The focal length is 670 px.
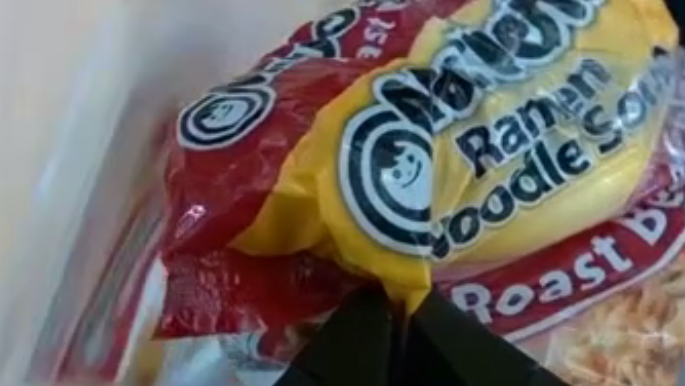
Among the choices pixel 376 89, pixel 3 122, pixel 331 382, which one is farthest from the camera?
pixel 3 122

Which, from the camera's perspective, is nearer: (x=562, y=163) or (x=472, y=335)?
(x=472, y=335)

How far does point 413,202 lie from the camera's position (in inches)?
3.91

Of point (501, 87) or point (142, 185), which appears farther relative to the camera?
point (142, 185)

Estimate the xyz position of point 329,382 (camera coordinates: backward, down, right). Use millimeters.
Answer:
(-71, 20, -1)

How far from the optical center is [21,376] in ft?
0.946

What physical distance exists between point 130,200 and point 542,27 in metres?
0.230

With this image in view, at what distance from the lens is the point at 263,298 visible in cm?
10.7

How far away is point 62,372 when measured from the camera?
296mm

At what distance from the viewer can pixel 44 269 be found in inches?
11.48

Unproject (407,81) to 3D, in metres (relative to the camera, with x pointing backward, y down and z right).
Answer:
(-0.108, -0.018, 0.010)

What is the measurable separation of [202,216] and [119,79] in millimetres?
221

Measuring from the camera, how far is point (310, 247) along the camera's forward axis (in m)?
0.103

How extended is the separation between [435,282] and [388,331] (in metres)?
0.027

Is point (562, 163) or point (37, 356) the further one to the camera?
point (37, 356)

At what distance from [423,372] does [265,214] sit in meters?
0.033

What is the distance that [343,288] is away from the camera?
10.5cm

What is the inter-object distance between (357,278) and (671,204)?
6.6 centimetres

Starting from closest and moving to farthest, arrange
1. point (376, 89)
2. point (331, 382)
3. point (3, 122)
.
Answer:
point (331, 382), point (376, 89), point (3, 122)

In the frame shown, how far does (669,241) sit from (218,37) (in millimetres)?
242

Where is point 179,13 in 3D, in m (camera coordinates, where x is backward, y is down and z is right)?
(-0.311, -0.084, -0.077)

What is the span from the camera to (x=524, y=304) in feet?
0.384

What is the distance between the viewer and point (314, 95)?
10.7cm
